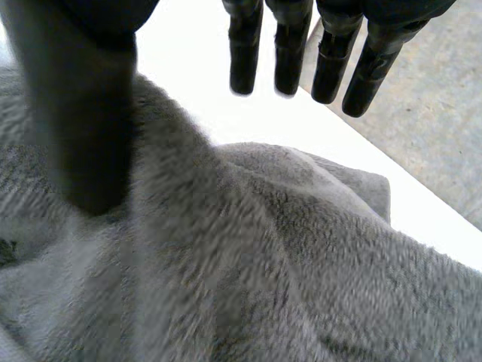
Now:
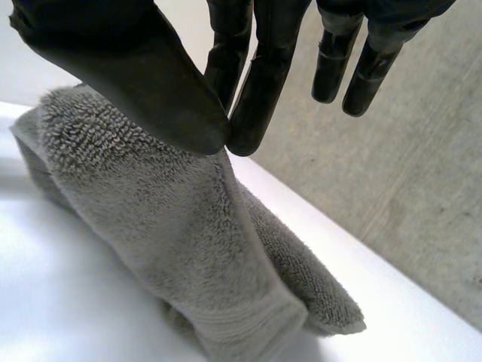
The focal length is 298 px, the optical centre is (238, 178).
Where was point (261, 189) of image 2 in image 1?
[341, 139]
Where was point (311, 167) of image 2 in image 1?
[405, 119]
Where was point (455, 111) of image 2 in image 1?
out of view
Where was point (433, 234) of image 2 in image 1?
out of view
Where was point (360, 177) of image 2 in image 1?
[480, 136]
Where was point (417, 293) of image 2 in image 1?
out of view
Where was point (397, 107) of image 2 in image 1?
out of view
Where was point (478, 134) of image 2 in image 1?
out of view
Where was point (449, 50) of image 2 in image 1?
out of view
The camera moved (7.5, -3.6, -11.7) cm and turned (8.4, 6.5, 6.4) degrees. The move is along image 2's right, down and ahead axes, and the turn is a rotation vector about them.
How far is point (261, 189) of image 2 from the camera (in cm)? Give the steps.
In image 1: (341, 139)
Lens distortion: small
With the camera's turn undone = (341, 139) rotated by (-8.4, -6.5, -6.4) degrees = (301, 174)
Parallax in x = 301 - 261 = 40 px
Pixels from centre = 301 - 238 = 63 px
Depth = (focal length × move right - pixels from centre × move ahead) / parallax = (298 × 7.5 - 63 × (-11.7)) / 40 = (2235 - (-737.1)) / 40 = 2972.1 / 40 = 74.3 cm
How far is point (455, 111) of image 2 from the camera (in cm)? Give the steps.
In image 1: out of view, so can't triangulate
Depth ≈ 56.0 cm
